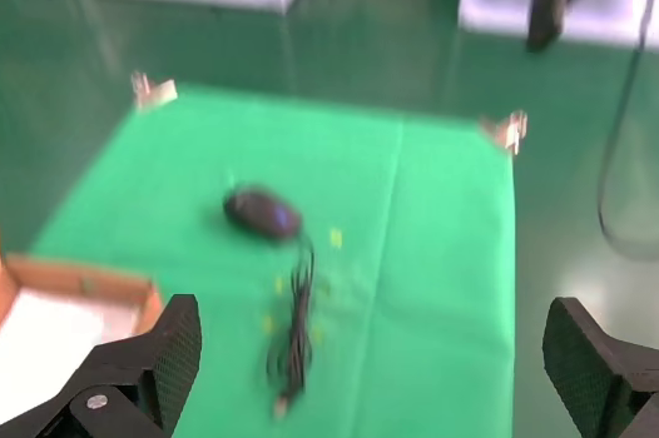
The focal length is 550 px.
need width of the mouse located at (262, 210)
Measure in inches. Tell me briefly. The width across the mouse located at (262, 210) works out to 2.1 in.
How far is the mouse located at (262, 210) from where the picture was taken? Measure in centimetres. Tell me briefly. From the viewpoint of this photo, the mouse located at (262, 210) is 67.8 cm away.
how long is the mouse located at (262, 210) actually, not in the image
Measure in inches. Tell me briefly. From one end to the other, the mouse located at (262, 210) is roughly 4.1 in.
